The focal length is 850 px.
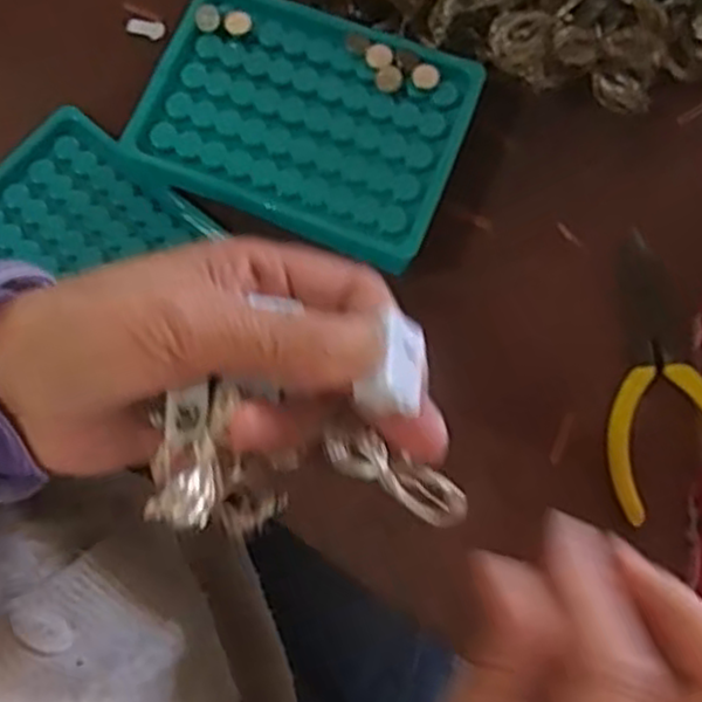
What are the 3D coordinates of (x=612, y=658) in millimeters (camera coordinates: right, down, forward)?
(69, 81, 226)

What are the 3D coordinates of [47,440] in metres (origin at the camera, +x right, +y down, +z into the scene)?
(-0.097, 0.028, 0.269)

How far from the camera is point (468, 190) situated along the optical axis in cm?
37.4

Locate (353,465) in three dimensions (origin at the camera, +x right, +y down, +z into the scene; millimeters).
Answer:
(1, 39, 287)

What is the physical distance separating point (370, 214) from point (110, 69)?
15.4 centimetres

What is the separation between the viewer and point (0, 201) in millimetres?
373

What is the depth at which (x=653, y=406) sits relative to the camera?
0.348 metres

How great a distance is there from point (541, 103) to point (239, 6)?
0.462 ft

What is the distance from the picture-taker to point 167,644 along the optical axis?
0.341 meters

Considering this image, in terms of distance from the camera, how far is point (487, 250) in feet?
1.219

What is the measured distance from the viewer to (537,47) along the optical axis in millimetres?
357

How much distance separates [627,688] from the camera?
22.1 centimetres

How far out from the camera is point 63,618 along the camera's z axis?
0.327 m

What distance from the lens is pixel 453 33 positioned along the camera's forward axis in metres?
0.375
